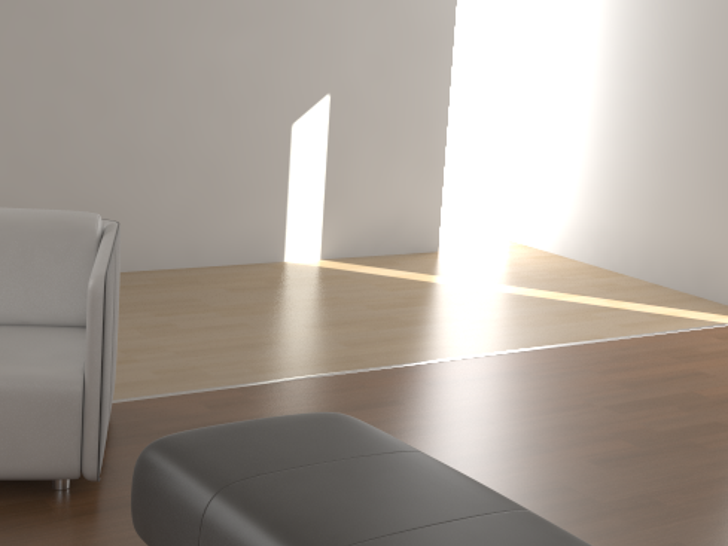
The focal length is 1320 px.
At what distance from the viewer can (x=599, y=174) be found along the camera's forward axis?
7.71 meters

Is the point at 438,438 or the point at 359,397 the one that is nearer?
the point at 438,438

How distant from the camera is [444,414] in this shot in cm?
484

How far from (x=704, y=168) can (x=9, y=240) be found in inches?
159

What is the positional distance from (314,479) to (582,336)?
10.3 feet

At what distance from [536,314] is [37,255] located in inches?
114

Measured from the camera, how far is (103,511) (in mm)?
3813

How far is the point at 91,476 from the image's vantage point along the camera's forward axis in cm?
386

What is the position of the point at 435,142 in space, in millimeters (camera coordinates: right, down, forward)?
(422, -772, 7739)

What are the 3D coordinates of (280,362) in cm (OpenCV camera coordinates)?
(-33, 36, 539)

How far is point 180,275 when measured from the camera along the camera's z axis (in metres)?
6.84

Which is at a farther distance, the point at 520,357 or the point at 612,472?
the point at 520,357

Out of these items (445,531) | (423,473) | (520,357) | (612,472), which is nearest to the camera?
(445,531)

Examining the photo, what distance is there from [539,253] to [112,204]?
8.87ft

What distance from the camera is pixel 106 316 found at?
3.79 m

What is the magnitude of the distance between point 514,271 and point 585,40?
1468 mm

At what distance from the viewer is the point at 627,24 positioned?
743 centimetres

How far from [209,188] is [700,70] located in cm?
271

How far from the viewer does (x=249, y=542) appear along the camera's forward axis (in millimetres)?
2946

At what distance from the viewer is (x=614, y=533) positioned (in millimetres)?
3839

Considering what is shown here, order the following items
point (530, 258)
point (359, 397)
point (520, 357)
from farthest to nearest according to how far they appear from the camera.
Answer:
point (530, 258), point (520, 357), point (359, 397)

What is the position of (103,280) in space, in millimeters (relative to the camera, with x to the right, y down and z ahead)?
(-725, 19, 3751)

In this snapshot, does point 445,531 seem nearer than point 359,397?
Yes
